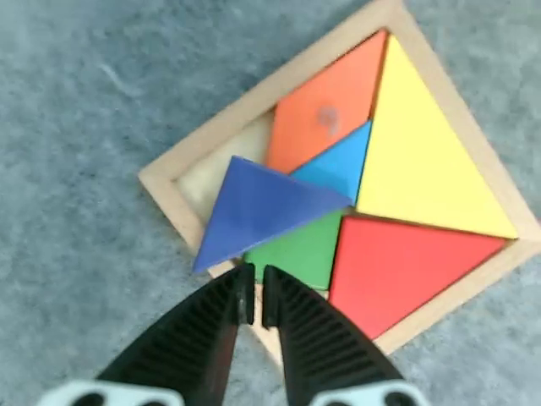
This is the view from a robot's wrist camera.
**Estimate the true distance between the yellow triangle near (418, 161) and point (3, 315). A rough figure will do.**
Around 18 centimeters

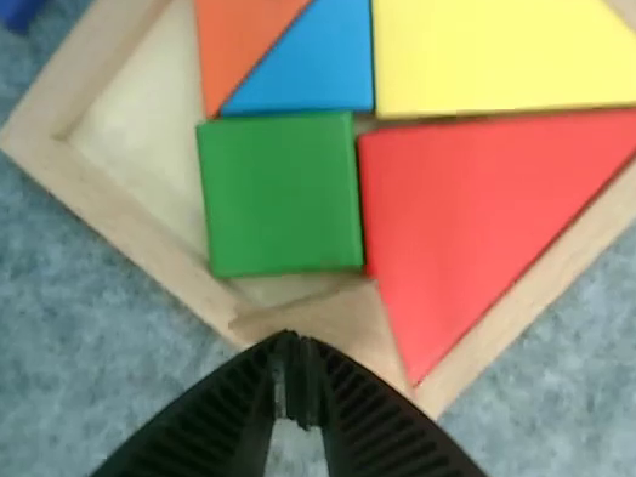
**Estimate the true distance between the large yellow triangle near (504, 26) and the light blue triangle near (314, 64). A rough figure will do.**
Around 4 centimeters

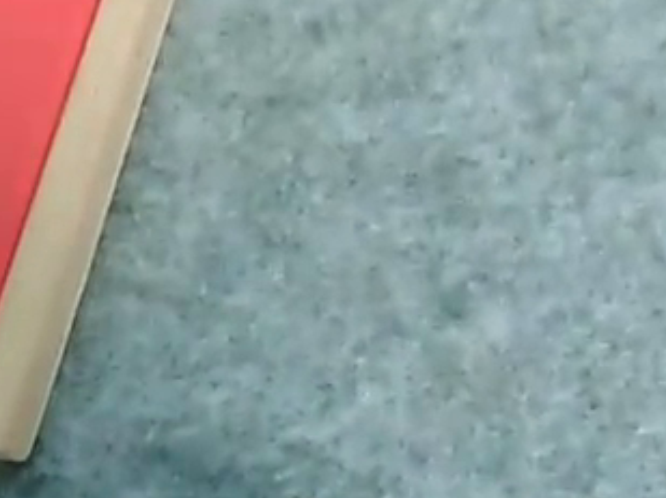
**Estimate the true distance between point (233, 113) and the square wooden tray near (76, 261). A rough figure will do.**
Around 4 centimeters

